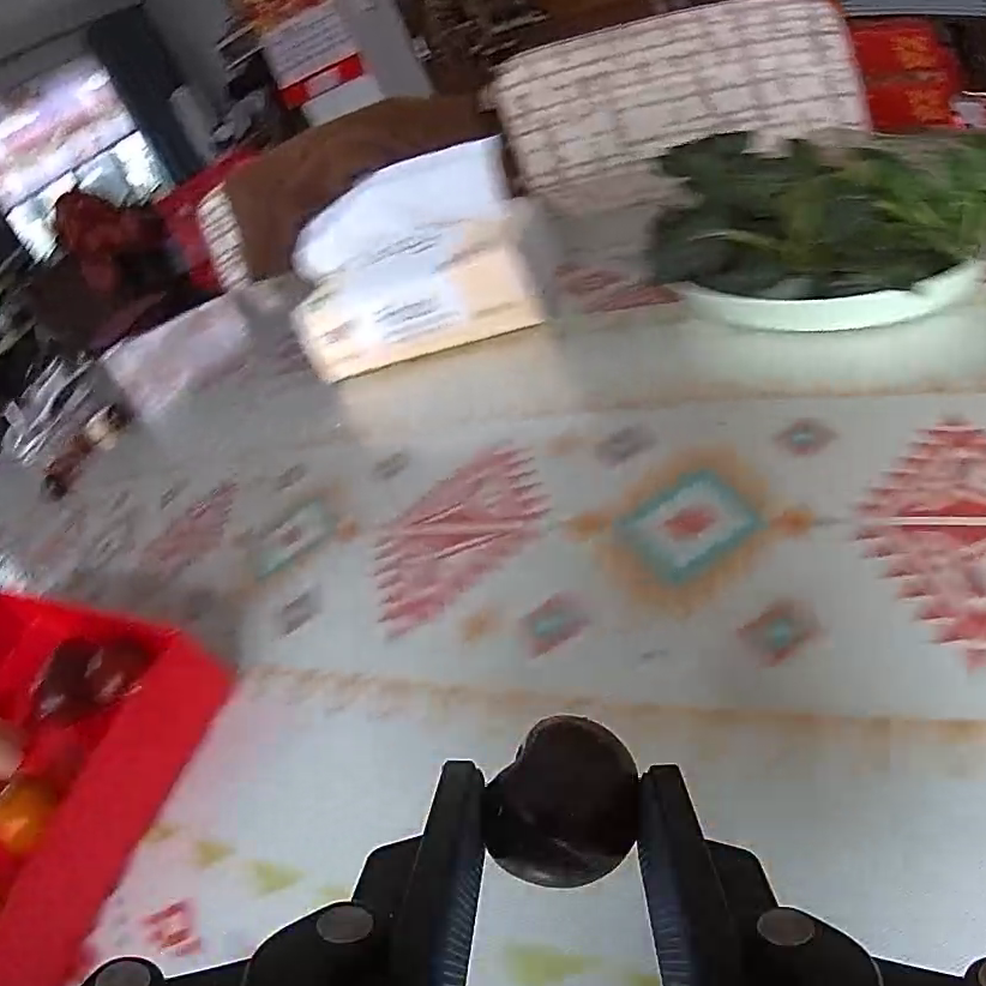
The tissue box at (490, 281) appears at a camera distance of 36.0 centimetres.
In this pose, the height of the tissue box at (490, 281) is 5.3 centimetres.
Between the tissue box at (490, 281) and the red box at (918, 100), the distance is 197.0 centimetres.
